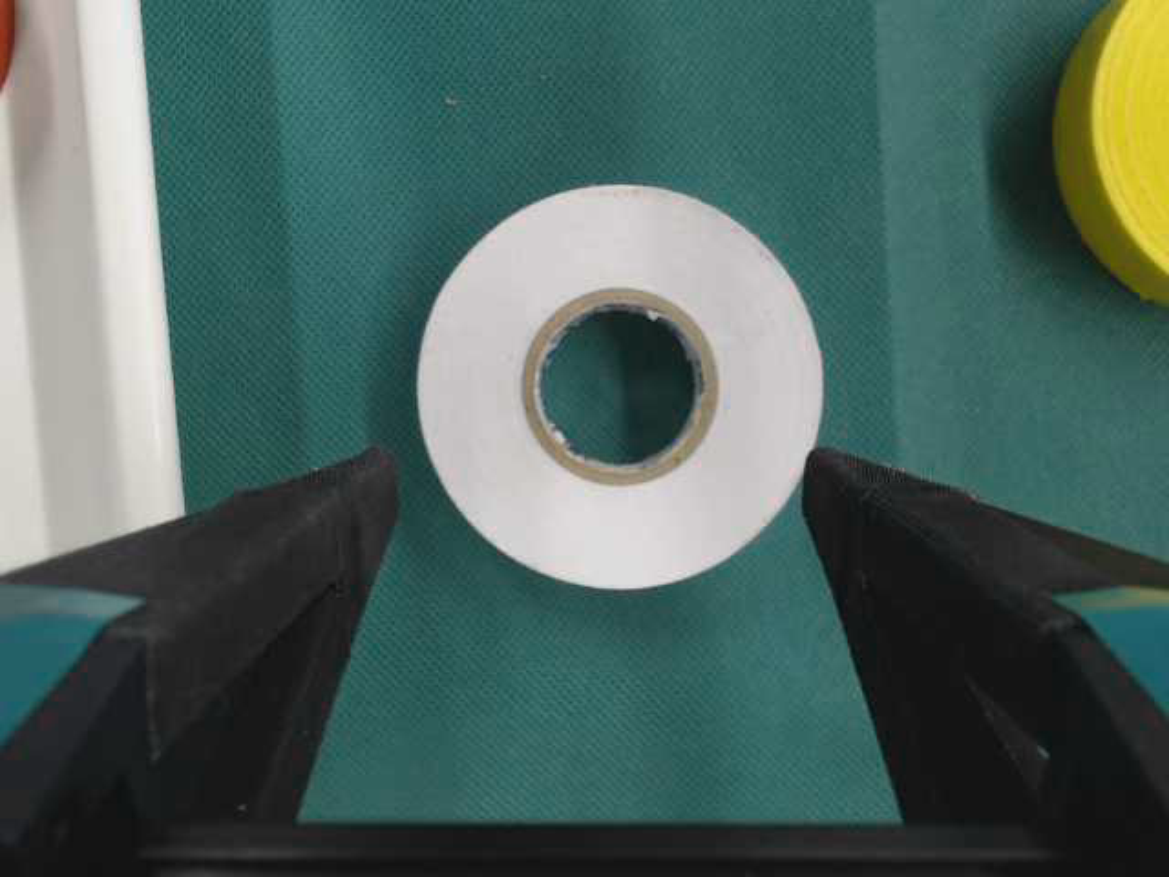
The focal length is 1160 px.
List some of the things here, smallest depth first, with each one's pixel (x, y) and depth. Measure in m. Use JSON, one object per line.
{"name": "yellow tape roll", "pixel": [1111, 128], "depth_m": 0.215}
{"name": "white tape roll", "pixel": [747, 329], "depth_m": 0.217}
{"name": "white tray", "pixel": [88, 428], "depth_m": 0.230}

